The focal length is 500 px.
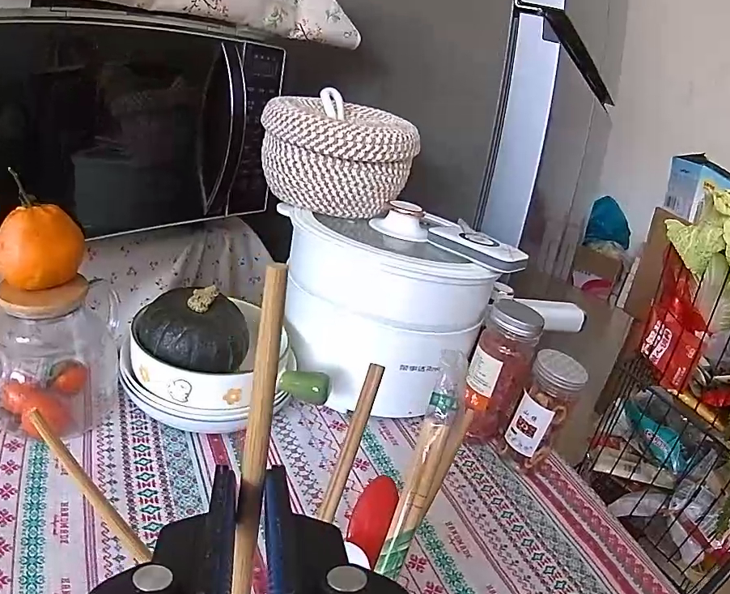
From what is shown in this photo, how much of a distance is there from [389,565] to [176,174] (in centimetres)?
52.4

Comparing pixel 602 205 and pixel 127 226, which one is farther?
pixel 602 205

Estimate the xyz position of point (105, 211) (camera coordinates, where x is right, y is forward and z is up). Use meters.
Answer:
(-0.282, 0.496, 0.103)

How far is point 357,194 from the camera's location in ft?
1.630

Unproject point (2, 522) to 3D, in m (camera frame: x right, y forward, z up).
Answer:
(-0.257, 0.263, -0.161)

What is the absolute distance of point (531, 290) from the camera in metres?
0.910

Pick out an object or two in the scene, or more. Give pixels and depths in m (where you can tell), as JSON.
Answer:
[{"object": "white cooker", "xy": [387, 323], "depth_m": 0.456}, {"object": "green squash", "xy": [192, 335], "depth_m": 0.401}, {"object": "red spoon", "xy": [375, 506], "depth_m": 0.201}, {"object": "microwave", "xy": [99, 128], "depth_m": 0.450}, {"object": "glass jar", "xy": [43, 363]}, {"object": "wooden chopstick", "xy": [264, 363]}]

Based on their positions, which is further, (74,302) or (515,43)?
(515,43)

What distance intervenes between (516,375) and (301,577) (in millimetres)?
444

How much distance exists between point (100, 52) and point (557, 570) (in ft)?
2.133

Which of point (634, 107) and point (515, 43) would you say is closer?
point (515, 43)

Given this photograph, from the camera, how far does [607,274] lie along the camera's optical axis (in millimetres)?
2470

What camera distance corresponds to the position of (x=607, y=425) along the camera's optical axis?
64.9 centimetres

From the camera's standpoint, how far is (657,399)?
548mm

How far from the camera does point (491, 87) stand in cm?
66.3

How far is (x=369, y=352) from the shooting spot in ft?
1.544

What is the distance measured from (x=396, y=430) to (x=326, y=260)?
189mm

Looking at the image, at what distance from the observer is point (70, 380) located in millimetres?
408
